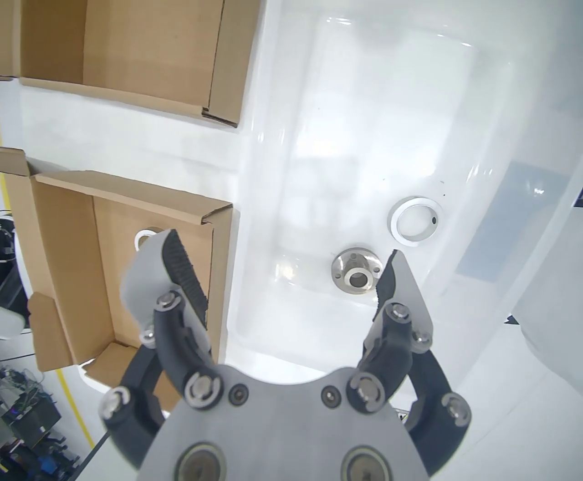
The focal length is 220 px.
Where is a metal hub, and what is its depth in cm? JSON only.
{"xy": [357, 269], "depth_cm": 22.3}
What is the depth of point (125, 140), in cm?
25.0
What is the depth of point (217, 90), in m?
0.164
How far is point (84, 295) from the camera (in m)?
0.312
